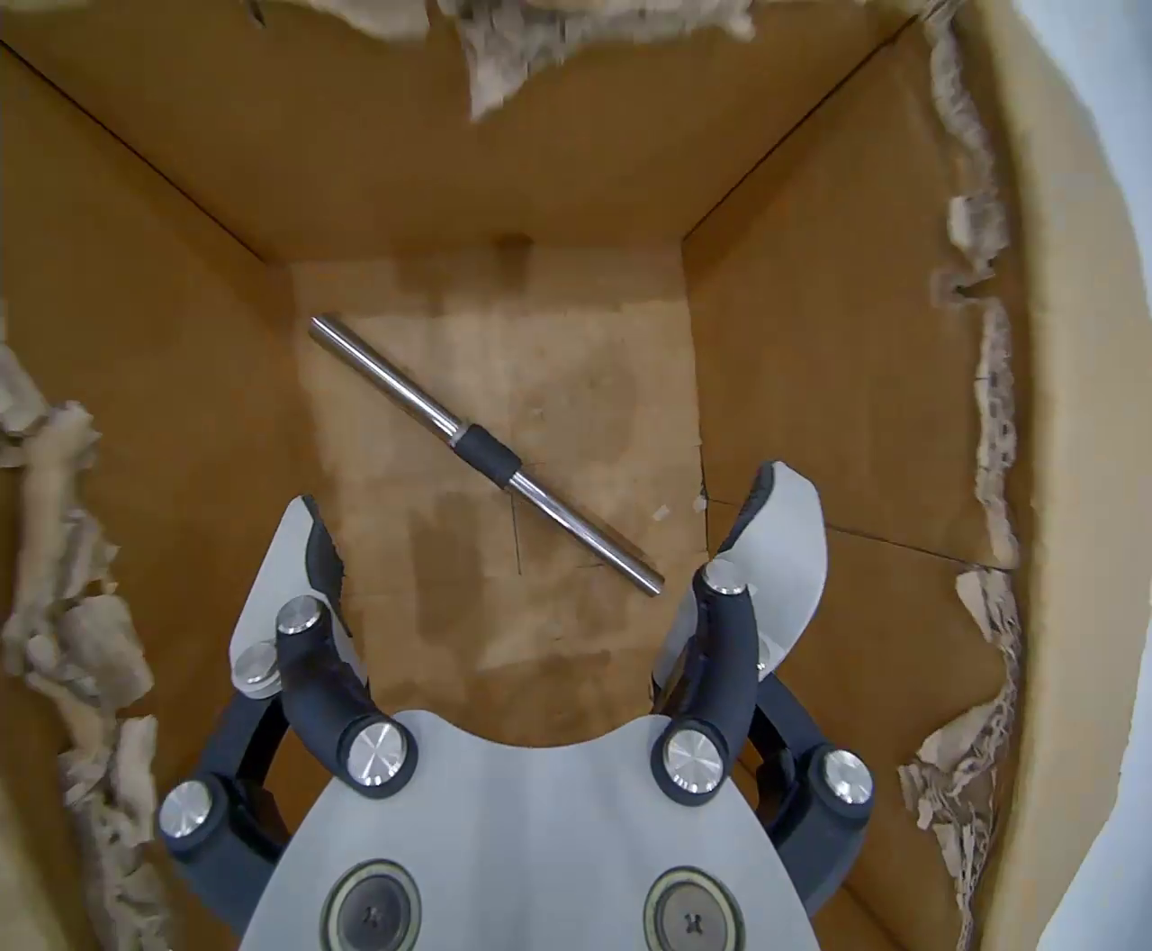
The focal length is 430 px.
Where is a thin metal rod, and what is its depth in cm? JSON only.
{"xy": [329, 331], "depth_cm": 20.6}
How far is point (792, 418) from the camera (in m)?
0.179
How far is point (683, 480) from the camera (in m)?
0.247
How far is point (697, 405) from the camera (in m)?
0.244
